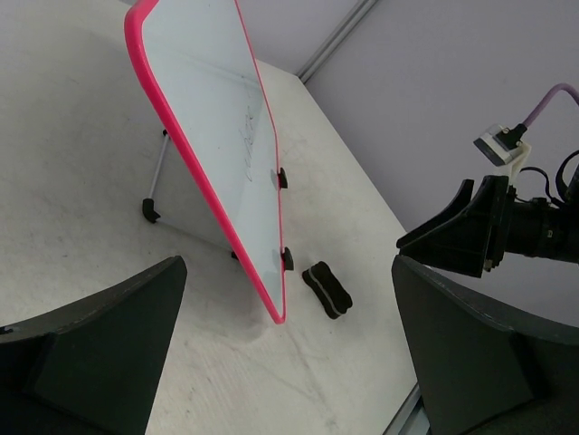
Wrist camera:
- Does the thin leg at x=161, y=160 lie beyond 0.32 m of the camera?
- Yes
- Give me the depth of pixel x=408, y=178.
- 0.850 m
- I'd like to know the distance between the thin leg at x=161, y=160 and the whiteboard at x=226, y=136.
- 0.159 m
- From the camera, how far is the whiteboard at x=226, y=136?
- 0.282 m
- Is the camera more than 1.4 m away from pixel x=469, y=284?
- No
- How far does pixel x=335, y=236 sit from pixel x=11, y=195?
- 0.419 m
